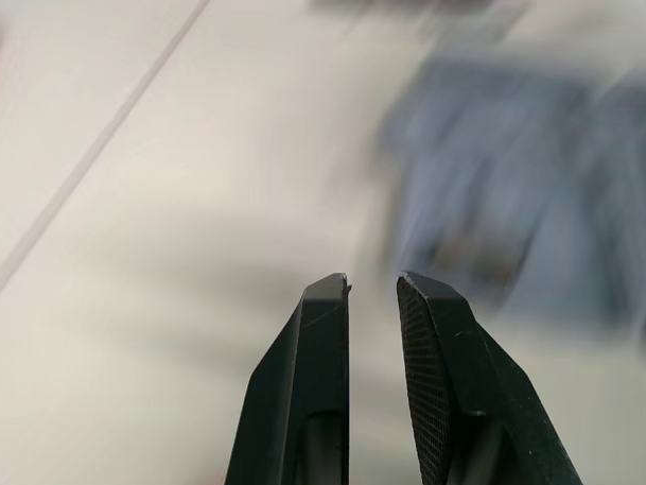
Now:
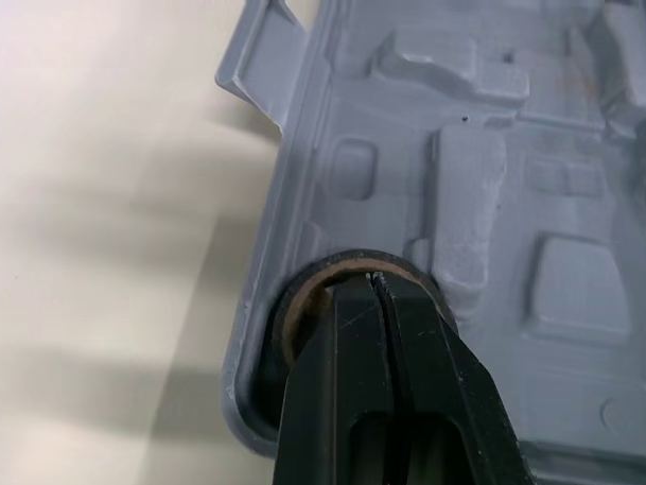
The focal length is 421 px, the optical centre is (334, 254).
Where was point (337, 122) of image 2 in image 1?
[437, 140]
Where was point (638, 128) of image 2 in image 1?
[599, 151]
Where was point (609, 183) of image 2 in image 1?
[580, 178]
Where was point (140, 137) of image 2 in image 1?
[335, 142]
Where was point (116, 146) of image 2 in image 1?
[323, 146]
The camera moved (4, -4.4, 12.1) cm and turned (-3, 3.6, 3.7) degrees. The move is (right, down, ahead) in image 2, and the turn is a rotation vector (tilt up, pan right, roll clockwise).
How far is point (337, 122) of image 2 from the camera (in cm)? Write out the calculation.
Match in image 1: (437, 140)
Lens distortion: small
Without the rotation = (437, 140) rotated by (3, -3.6, -3.7) degrees = (403, 112)
Parallax in x = 403 - 337 = 66 px
Pixels from centre = 403 - 334 = 69 px
Depth = (focal length × move right - pixels from centre × move ahead) / parallax = (421 × 4 - 69 × 12.1) / 66 = (1684 - 834.9) / 66 = 849.1 / 66 = 12.9 cm
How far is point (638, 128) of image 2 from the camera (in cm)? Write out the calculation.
Match in image 1: (599, 151)
Lens distortion: small
Without the rotation = (599, 151) rotated by (3, -3.6, -3.7) degrees = (559, 116)
Parallax in x = 559 - 638 = -79 px
Pixels from centre = 559 - 334 = 225 px
Depth = (focal length × move right - pixels from centre × move ahead) / parallax = (421 × 4 - 225 × 12.1) / (-79) = (1684 - 2722.5) / (-79) = -1038.5 / (-79) = 13.1 cm
